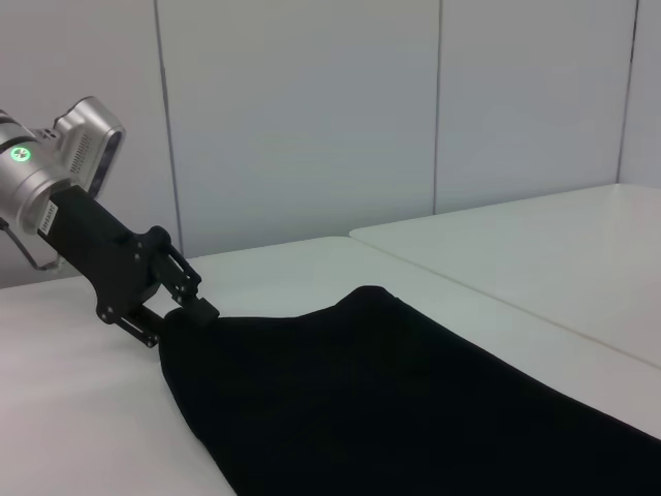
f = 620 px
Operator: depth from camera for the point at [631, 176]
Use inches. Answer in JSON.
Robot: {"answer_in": 44}
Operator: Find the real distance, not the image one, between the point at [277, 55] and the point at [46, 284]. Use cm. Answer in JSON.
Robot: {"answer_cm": 40}
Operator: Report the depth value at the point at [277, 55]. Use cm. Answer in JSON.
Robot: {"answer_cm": 81}
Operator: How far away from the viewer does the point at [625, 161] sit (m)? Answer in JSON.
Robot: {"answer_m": 1.13}
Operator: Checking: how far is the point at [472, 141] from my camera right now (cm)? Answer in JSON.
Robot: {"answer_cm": 98}
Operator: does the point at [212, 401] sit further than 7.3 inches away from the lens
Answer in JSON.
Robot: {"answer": true}
